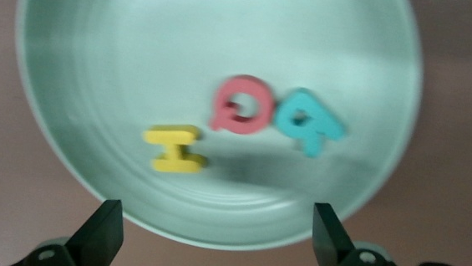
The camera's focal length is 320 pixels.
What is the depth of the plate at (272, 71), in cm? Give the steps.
Actual size ≈ 19.8 cm
Endpoints: (20, 71), (420, 71)
Apparent size = 420 - 20 = 400 px
Distance from the camera = focal length × actual size / apparent size = 320 × 19.8 / 400 = 15.8 cm
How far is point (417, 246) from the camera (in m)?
0.200
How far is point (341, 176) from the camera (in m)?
0.173
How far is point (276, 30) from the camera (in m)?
0.164
